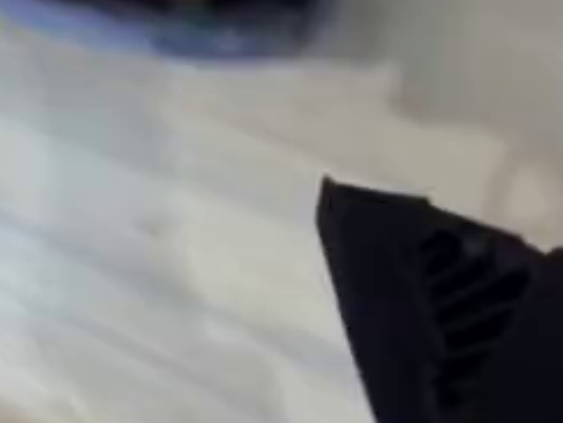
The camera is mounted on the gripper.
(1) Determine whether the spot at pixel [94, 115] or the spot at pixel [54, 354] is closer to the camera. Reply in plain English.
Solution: The spot at pixel [94, 115] is the nearer one.
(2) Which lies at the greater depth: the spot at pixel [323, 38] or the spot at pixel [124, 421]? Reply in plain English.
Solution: The spot at pixel [124, 421], it's more distant.
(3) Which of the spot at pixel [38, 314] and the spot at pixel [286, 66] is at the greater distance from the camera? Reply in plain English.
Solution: I think the spot at pixel [38, 314].
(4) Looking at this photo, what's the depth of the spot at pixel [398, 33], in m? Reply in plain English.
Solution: Close to 0.390m.
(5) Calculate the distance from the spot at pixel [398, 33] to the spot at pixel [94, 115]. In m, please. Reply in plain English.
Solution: The distance is about 0.159m.
